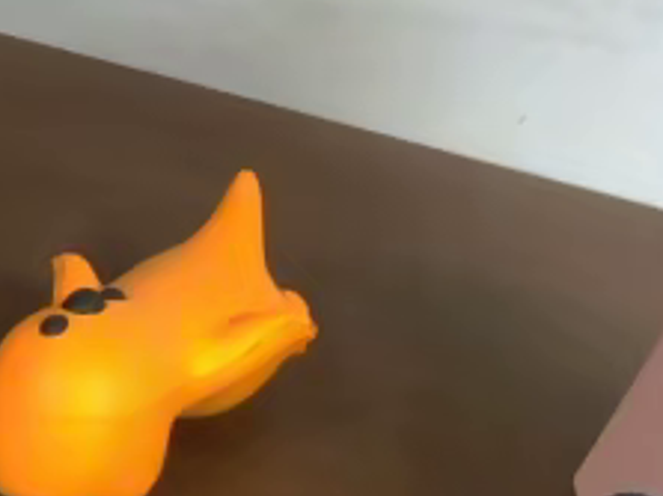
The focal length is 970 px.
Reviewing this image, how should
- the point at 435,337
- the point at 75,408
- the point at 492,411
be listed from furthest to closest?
the point at 435,337, the point at 492,411, the point at 75,408

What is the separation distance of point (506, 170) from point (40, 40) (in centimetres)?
31.3

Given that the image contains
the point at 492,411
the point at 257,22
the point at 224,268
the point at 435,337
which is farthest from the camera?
the point at 257,22

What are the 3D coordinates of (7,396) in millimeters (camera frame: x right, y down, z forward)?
(-94, 43, 269)

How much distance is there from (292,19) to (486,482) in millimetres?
328

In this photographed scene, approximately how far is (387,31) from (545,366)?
24.2cm

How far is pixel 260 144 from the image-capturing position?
57.7cm

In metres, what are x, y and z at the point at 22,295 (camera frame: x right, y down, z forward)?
(-0.129, 0.020, 0.389)

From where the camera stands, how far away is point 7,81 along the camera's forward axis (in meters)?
0.548

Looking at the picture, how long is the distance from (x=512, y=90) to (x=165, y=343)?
0.387m

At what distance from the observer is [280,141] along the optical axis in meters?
0.590

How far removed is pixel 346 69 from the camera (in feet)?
2.038

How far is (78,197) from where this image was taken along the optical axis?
0.465m

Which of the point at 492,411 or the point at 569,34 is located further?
the point at 569,34

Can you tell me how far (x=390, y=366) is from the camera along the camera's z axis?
43.0cm

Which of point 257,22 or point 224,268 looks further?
point 257,22

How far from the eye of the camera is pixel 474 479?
38.7 cm

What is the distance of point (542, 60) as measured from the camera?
619 mm

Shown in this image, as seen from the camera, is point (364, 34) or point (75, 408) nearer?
point (75, 408)

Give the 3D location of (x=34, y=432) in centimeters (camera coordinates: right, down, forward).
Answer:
(-8.5, 5.3, 26.8)

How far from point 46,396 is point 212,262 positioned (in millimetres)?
95

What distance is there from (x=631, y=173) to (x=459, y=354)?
0.257 metres

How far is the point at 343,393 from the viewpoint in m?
0.404
